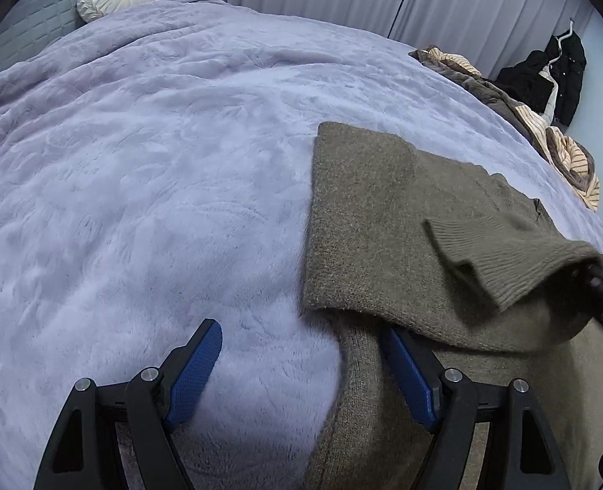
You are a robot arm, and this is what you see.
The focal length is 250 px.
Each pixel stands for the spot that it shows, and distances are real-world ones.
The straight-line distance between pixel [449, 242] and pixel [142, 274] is 17.3 centimeters.
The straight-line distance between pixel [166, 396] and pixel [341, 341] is 7.7 centimeters.
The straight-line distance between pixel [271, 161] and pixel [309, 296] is 10.6 centimeters.
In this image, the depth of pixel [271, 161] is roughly 17.3 centimeters.
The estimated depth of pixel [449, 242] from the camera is 14.0 centimeters.
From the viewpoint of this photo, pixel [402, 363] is 8.5 centimeters away.
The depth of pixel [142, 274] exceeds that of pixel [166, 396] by 4.7 centimeters.
